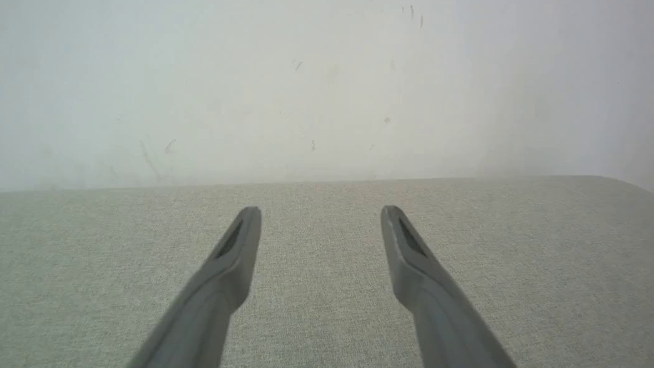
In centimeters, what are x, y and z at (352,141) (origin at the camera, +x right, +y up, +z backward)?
(4.4, 7.4, -53.4)

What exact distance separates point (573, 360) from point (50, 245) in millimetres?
414

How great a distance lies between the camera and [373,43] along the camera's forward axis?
1.498 ft

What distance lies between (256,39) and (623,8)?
0.606m

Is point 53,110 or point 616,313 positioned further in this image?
point 53,110

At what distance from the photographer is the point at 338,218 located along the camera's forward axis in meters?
0.317

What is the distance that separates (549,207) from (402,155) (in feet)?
0.828

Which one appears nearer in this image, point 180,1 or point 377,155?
point 180,1

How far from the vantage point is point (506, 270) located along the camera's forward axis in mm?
259

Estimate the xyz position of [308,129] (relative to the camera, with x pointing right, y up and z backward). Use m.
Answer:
(-0.030, 0.090, -0.510)

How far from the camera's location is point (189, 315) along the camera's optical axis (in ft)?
0.214

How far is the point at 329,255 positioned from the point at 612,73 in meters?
0.660

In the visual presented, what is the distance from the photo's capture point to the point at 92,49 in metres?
0.406

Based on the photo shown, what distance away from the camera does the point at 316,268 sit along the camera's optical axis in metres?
0.249

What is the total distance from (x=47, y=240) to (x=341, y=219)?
26.8cm

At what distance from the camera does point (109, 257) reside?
0.249 m

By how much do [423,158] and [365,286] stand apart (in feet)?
1.293

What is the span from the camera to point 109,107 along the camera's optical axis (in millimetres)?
447

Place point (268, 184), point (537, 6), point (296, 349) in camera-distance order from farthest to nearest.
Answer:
point (537, 6) > point (268, 184) > point (296, 349)

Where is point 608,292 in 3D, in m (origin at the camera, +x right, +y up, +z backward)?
(0.237, -0.091, -0.241)

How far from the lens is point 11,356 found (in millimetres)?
171

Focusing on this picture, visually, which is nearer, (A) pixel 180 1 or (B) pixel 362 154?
(A) pixel 180 1

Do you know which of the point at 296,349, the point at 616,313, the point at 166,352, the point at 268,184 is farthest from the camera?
the point at 268,184
